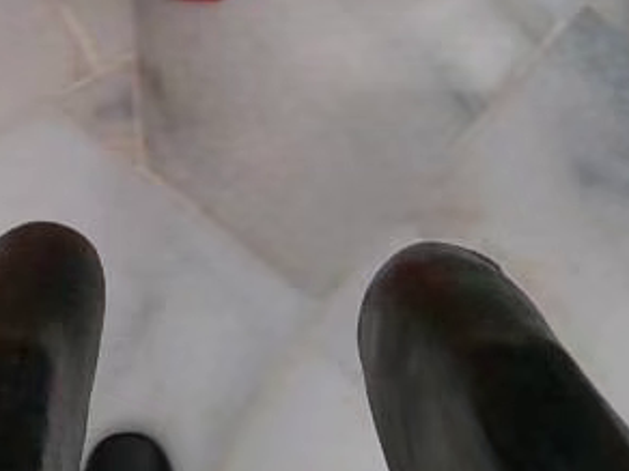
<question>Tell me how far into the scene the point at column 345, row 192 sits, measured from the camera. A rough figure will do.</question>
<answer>69 cm.</answer>
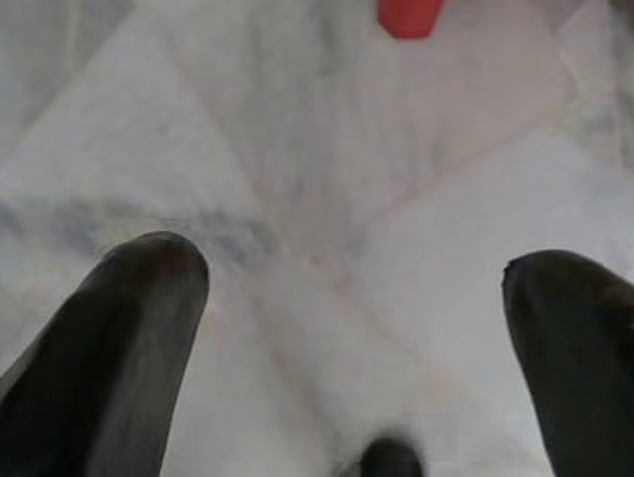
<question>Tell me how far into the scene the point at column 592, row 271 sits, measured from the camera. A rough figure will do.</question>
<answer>9 cm.</answer>
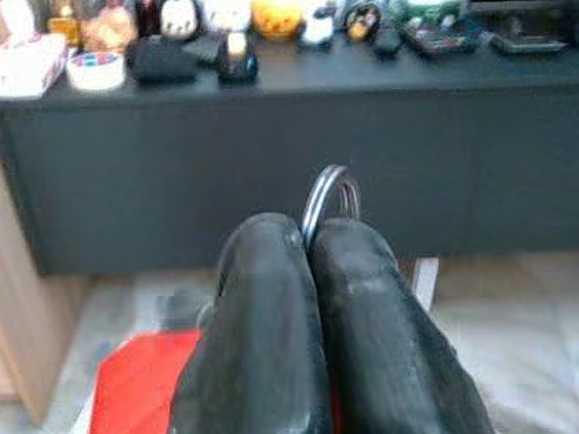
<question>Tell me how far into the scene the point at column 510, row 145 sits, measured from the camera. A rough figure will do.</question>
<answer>94 cm.</answer>
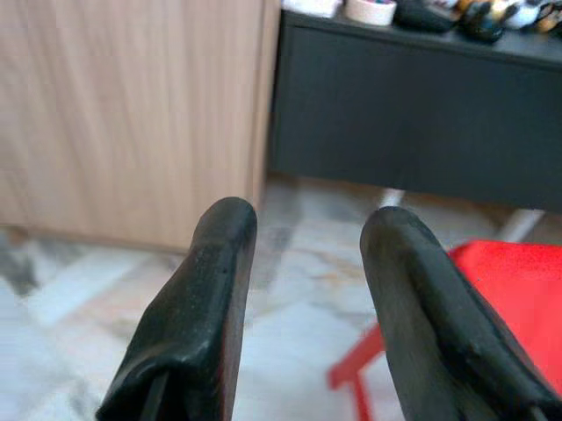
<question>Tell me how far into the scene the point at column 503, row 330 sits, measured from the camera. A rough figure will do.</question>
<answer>6 cm.</answer>
